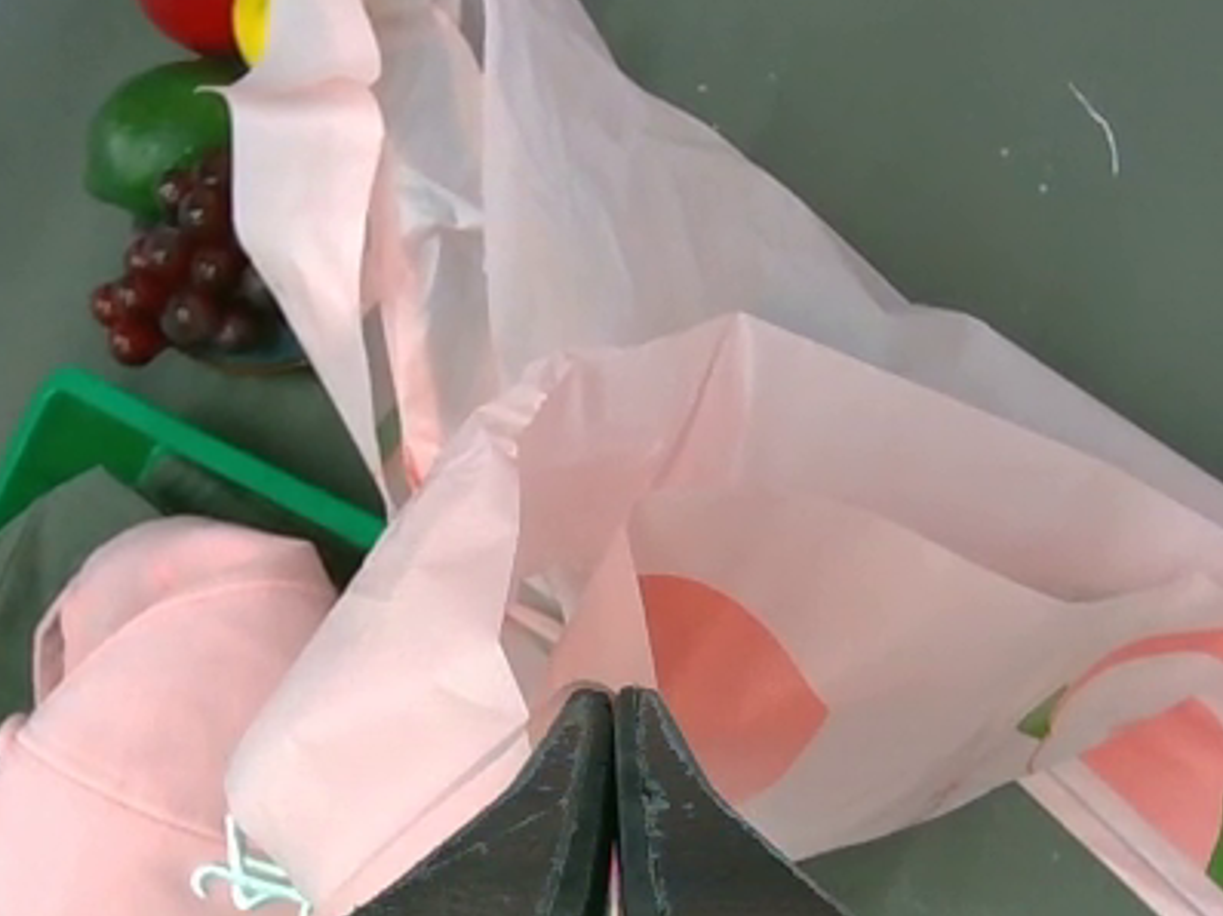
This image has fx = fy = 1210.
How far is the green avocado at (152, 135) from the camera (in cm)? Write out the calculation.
Real size ~ 8.4 cm
Edges: (93, 195), (226, 62)
Size in pixels = sqrt((226 - 93)**2 + (195 - 62)**2) = 188 px
Depth = focal length * real size / size in pixels = 1210 * 8.4 / 188 = 54.1 cm
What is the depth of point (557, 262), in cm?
29.6
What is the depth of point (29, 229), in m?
0.66
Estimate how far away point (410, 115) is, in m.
0.37
